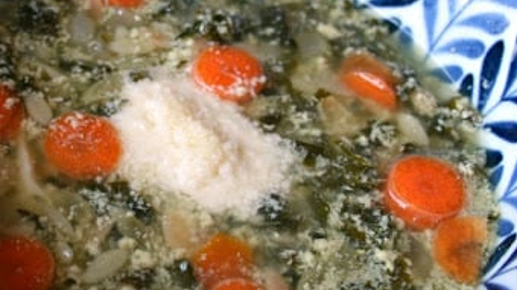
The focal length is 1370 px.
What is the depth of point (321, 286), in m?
0.281
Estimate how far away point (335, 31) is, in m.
0.332
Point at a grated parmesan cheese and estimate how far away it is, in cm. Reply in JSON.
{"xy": [198, 148], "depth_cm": 29.2}
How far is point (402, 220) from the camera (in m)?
0.293
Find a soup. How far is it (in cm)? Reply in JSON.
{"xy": [206, 179], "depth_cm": 29.0}
